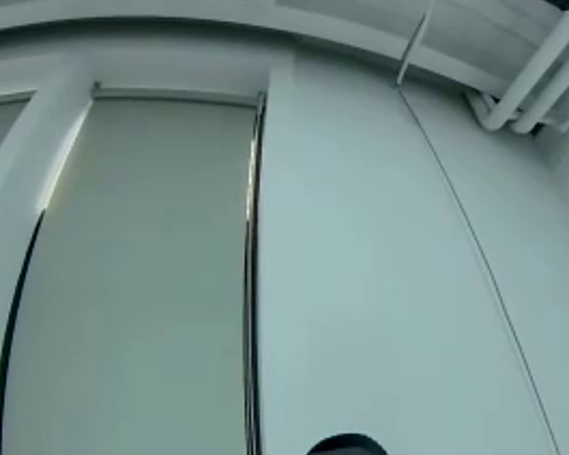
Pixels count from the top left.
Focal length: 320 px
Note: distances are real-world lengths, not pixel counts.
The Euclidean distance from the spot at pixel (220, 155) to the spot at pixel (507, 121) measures 1.40 m.
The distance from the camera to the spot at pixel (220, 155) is 1.31 m.
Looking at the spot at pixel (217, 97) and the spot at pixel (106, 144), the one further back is the spot at pixel (217, 97).
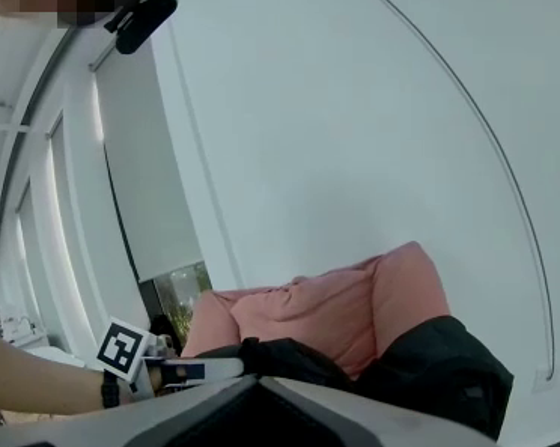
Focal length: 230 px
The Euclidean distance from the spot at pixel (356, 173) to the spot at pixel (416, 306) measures 0.32 m.
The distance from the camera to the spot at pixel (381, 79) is 0.50 m.
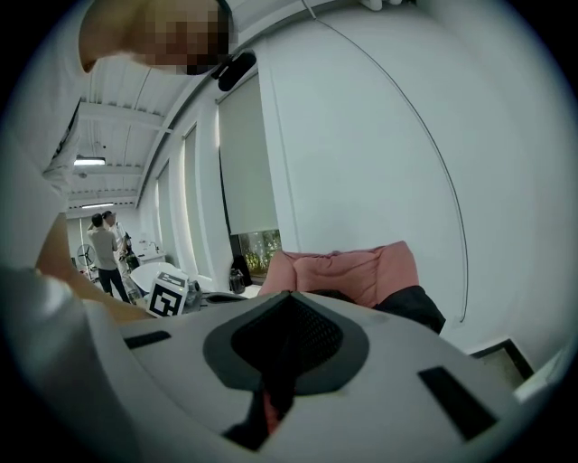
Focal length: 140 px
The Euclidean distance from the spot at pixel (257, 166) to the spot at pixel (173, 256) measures 2.50 m.
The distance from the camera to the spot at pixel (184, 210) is 1.73 m.
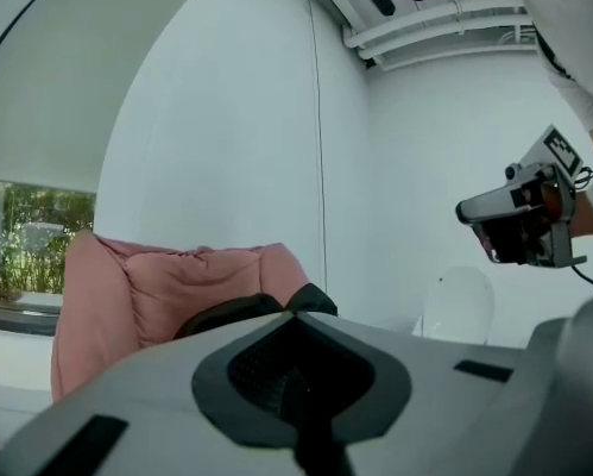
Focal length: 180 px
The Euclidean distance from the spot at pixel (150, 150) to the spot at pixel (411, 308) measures 1.54 m.
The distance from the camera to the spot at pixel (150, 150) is 0.34 m.
